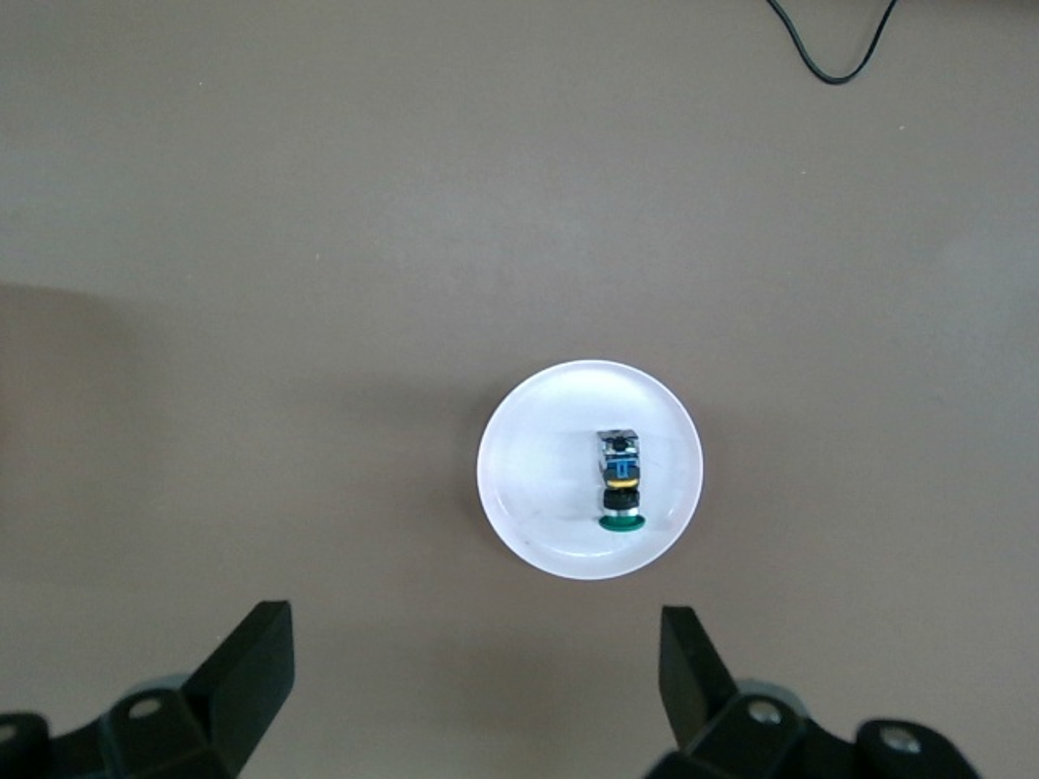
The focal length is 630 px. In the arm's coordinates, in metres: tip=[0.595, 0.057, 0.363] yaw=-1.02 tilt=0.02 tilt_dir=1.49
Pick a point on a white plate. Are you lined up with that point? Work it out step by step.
White plate: at (539, 479)
Where the gripper would land: (515, 420)
Error right in the picture ≈ 0.020 m
Error up in the picture ≈ -0.051 m
Picture right, in the arm's axes = (cos(yaw), sin(yaw)) = (cos(-1.02), sin(-1.02)) = (0.523, -0.852)
Picture up, in the arm's axes = (-sin(yaw), cos(yaw)) = (0.852, 0.523)
Move = error right × picture right + error up × picture up = 0.020 × (0.523, -0.852) + (-0.051) × (0.852, 0.523) = (-0.033, -0.044) m
Target = tip + move = (0.595, 0.057) + (-0.033, -0.044) = (0.562, 0.013) m
Length of the move = √((-0.033)² + (-0.044)²) = 0.055 m
Lined up (within 0.02 m)? 0.055 ≥ 0.02, so no
